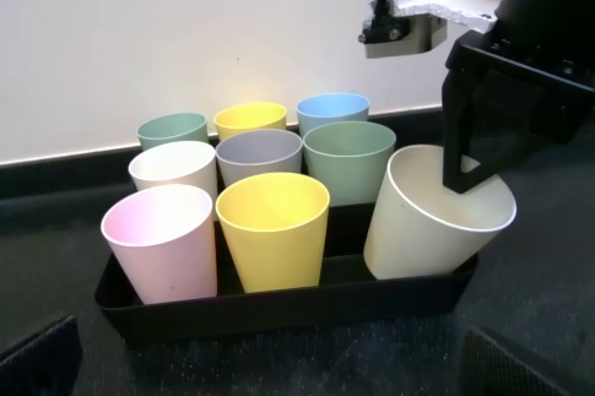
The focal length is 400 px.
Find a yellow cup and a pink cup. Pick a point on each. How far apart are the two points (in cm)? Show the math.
Yellow cup: pixel (271, 206), depth ≈ 29.6 cm
Pink cup: pixel (156, 224), depth ≈ 29.9 cm
Difference across the image ≈ 8.7 cm
Depth difference = 29.9 − 29.6 = 0.3 cm
Straight-line distance = √(difference across the image² + depth difference²) = √(8.7² + 0.3²) = 8.7 cm
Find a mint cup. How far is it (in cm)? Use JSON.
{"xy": [350, 146], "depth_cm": 35.8}
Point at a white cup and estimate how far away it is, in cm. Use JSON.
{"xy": [434, 224], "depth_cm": 22.3}
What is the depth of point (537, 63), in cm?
18.3
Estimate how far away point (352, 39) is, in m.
0.430
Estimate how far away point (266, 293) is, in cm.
25.5
